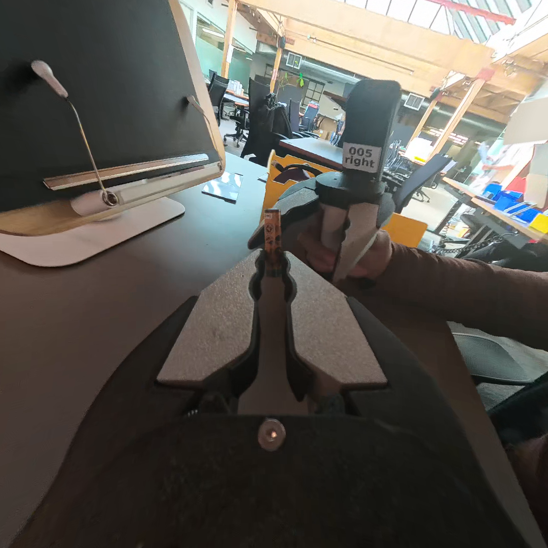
(1) Could you estimate how far the surface at 32,256 is from the camera? Answer in mm. Answer in a sentence.
Solution: The scene depth at the surface at 32,256 is 227 mm.
(2) Could you estimate how far the surface at 340,141 is from the camera? Answer in mm. Answer in a sentence.
Solution: The scene depth at the surface at 340,141 is 2454 mm.
(3) Could you estimate how far the surface at 25,203 is from the camera? Answer in mm. Answer in a sentence.
Solution: The scene depth at the surface at 25,203 is 147 mm.
(4) Could you estimate how far the surface at 463,195 is from the camera? Answer in mm. Answer in a sentence.
Solution: The scene depth at the surface at 463,195 is 2813 mm.
(5) Could you estimate how far the surface at 518,15 is from the camera? Answer in mm. Answer in a sentence.
Solution: The scene depth at the surface at 518,15 is 3913 mm.
